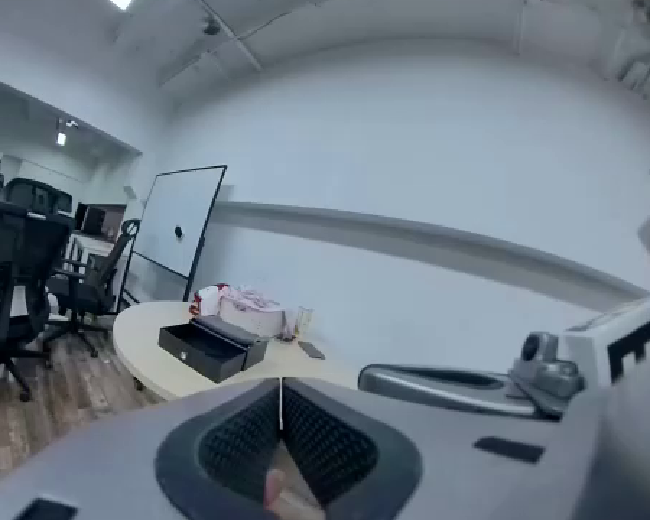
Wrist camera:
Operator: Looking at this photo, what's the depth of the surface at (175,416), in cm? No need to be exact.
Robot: 5 cm.
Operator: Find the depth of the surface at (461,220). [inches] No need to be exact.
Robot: 39 in.
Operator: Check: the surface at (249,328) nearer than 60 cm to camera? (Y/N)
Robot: N.
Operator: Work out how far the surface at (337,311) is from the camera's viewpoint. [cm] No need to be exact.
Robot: 124 cm.
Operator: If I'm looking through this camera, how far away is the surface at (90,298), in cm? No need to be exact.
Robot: 100 cm.
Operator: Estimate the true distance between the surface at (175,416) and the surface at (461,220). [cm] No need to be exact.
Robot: 120 cm.
